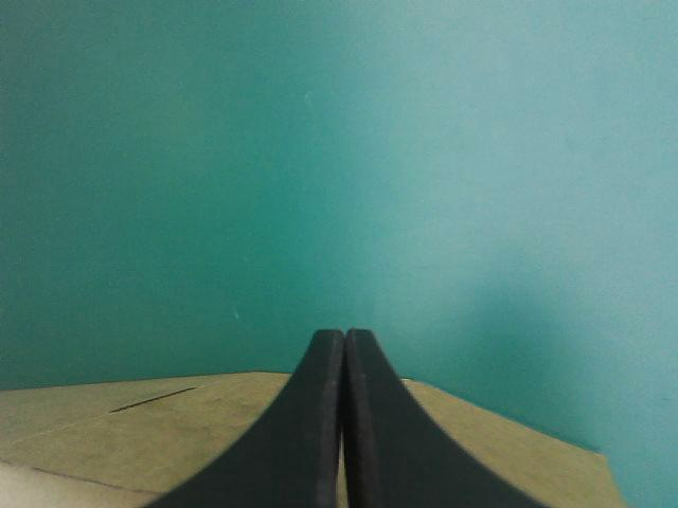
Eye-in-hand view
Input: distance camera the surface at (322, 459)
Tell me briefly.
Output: About 7.0 cm from the camera.
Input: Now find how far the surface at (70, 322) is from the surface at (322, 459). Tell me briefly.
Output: Straight line: 37.3 cm.
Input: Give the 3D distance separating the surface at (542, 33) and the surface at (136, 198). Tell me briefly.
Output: Around 28.9 cm, point to point.
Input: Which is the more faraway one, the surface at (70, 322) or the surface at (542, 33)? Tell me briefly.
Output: the surface at (70, 322)
